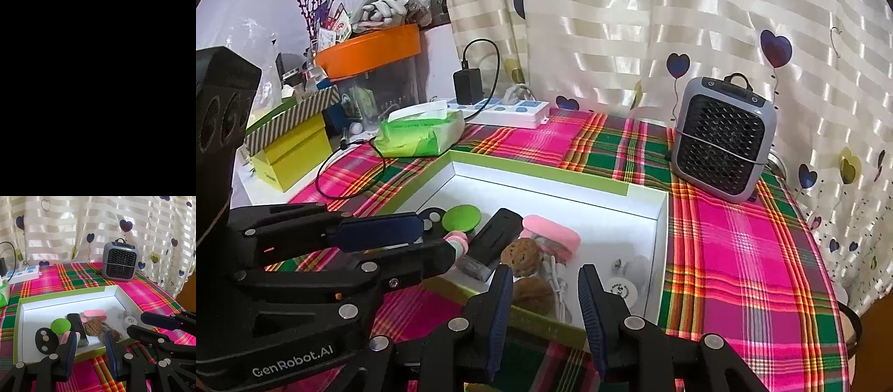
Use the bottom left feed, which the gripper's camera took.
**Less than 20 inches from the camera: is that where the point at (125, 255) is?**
yes

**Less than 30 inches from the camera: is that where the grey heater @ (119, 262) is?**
yes

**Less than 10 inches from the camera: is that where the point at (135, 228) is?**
no

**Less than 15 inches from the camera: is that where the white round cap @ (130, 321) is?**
yes

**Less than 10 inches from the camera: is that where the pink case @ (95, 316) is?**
yes

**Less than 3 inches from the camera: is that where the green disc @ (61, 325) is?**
no

